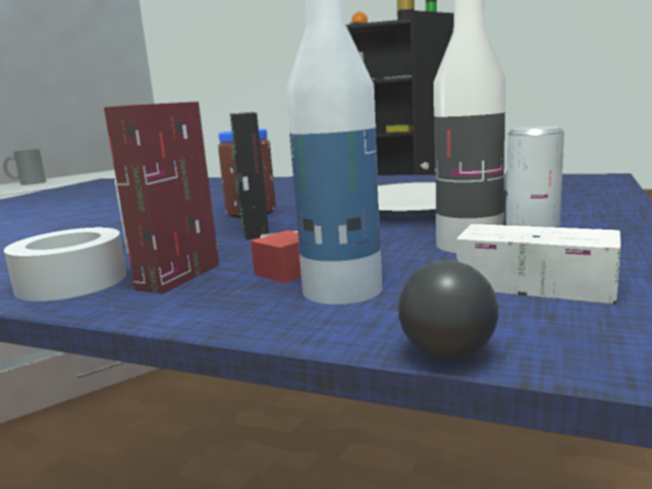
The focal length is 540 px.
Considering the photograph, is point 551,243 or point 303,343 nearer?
point 303,343

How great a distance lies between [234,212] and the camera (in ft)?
2.851

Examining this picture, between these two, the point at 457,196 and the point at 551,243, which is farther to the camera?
the point at 457,196

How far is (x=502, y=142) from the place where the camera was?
581 mm

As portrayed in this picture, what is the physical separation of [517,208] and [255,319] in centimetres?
28.9

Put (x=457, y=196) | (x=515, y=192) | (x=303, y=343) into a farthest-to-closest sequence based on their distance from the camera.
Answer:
(x=457, y=196) → (x=515, y=192) → (x=303, y=343)

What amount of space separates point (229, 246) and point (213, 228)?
0.326ft

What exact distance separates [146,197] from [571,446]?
4.173ft

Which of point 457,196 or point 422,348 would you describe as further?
point 457,196

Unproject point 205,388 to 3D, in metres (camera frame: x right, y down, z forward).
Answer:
(-0.392, 0.469, 1.751)

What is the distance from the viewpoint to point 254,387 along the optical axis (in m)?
1.736

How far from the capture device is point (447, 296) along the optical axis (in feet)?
1.101

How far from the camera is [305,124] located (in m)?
0.445

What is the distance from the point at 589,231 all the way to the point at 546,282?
6.4cm

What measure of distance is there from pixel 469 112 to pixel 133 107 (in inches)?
13.04

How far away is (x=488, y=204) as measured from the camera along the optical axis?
0.586 meters

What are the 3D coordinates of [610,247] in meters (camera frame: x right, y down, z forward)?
(0.226, 0.002, 0.427)

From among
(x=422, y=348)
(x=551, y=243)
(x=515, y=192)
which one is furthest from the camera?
(x=515, y=192)

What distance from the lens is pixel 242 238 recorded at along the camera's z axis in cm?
73.7

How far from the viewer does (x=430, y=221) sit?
0.760m

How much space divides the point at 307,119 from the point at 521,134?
224 mm

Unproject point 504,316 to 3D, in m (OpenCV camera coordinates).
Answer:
(0.143, 0.057, 0.430)

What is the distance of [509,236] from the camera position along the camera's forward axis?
47.5 cm
